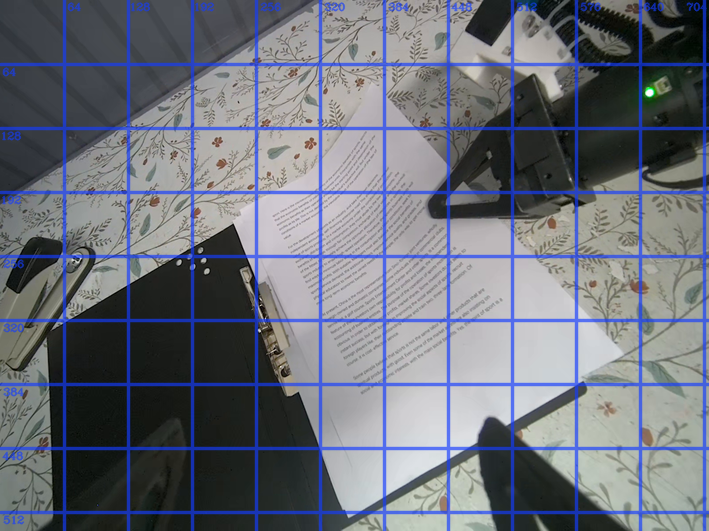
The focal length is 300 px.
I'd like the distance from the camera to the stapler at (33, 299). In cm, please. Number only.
32.6

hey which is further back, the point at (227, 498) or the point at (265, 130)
point at (265, 130)

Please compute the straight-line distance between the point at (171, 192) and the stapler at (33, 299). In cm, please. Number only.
19.9

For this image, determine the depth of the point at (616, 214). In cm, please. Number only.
29.5

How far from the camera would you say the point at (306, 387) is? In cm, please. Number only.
27.6

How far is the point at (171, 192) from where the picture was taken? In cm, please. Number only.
39.4

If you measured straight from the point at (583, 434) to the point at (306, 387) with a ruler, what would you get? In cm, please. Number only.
22.1

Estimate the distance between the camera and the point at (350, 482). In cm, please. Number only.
24.7

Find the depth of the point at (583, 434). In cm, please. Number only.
24.2

